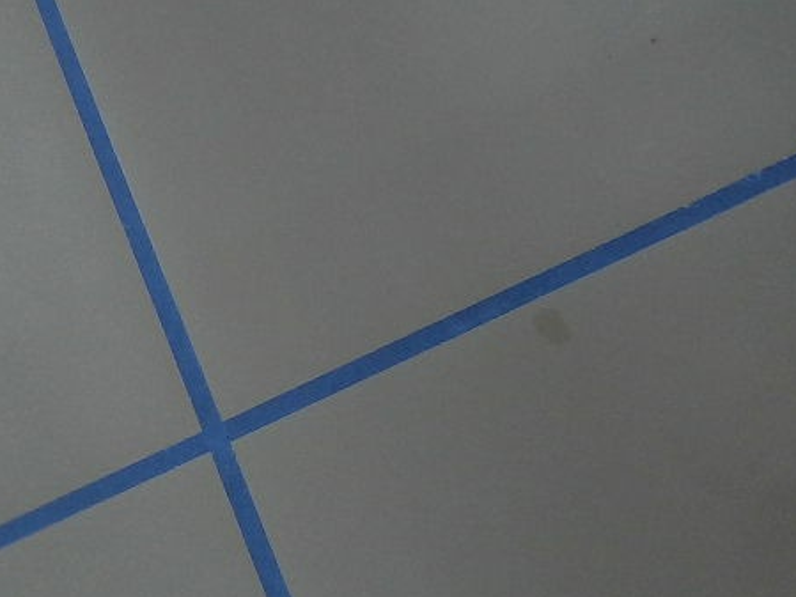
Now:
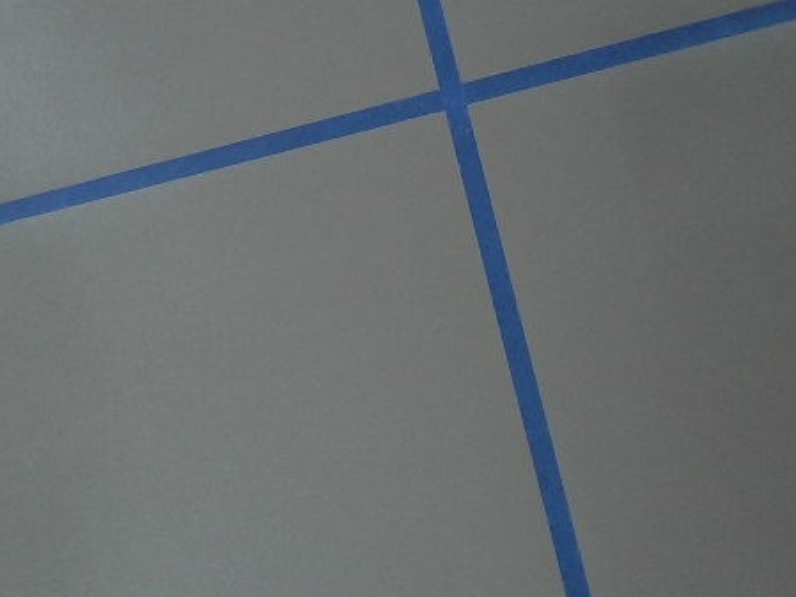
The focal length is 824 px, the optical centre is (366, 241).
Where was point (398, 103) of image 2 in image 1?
[164, 452]
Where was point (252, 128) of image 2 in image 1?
[29, 501]
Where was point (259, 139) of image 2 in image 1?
[37, 511]
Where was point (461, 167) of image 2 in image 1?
[235, 508]
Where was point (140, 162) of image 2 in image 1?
out of view
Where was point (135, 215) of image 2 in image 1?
out of view
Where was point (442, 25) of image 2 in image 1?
[195, 367]
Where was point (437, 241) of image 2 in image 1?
[223, 590]
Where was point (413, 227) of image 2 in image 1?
[198, 579]
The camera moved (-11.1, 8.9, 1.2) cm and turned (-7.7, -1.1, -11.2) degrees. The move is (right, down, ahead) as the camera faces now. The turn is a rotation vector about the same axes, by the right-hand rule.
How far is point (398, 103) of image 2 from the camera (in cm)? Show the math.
Same point in image 1: (164, 452)
Lens distortion: small
Without the rotation = (164, 452) rotated by (7.7, 1.1, 11.2) degrees = (159, 297)
Disparity in x = 159 - 398 = -239 px
Pixels from centre = 159 - 366 = -207 px
Depth = (focal length * move right - pixels from centre * move ahead) / disparity = (824 * (-11.1) - (-207) * 1.2) / (-239) = (-9146.4 - (-248.4)) / (-239) = -8898 / (-239) = 37.2 cm
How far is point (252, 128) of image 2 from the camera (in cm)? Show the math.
Same point in image 1: (29, 501)
Lens distortion: small
Without the rotation = (29, 501) rotated by (7.7, 1.1, 11.2) degrees = (24, 317)
Disparity in x = 24 - 252 = -228 px
Pixels from centre = 24 - 366 = -342 px
Depth = (focal length * move right - pixels from centre * move ahead) / disparity = (824 * (-11.1) - (-342) * 1.2) / (-228) = (-9146.4 - (-410.4)) / (-228) = -8736 / (-228) = 38.3 cm
